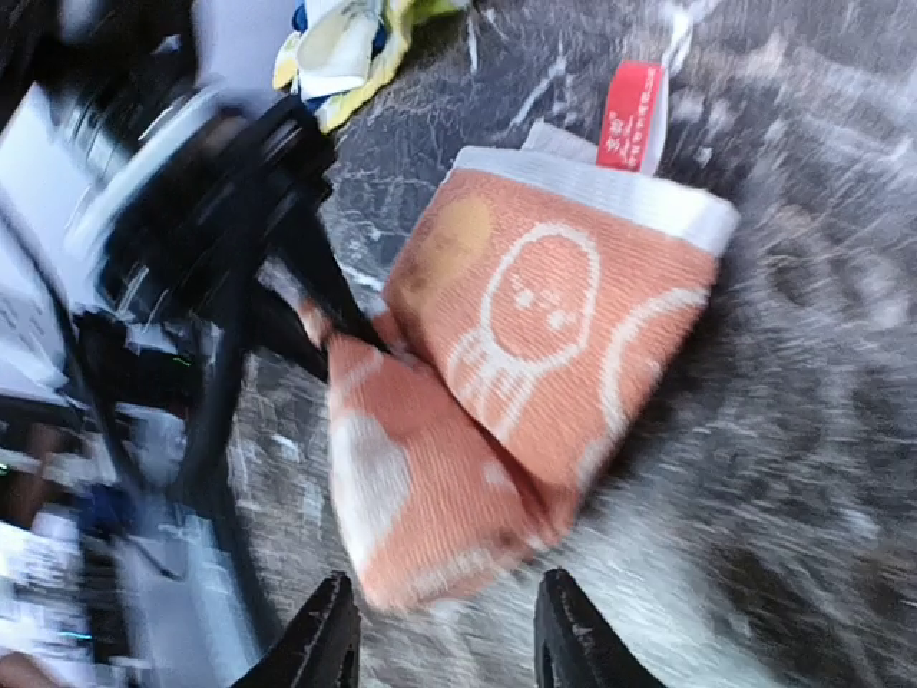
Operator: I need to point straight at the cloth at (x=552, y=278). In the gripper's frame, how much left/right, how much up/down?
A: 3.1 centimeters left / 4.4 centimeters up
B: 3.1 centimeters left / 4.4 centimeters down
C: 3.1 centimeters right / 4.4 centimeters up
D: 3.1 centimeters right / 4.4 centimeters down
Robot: C
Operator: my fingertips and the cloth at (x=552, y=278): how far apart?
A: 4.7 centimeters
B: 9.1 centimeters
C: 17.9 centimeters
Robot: B
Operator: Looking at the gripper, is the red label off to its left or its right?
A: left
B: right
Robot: B
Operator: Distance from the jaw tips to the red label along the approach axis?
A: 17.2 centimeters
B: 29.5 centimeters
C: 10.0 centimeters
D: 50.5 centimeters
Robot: C
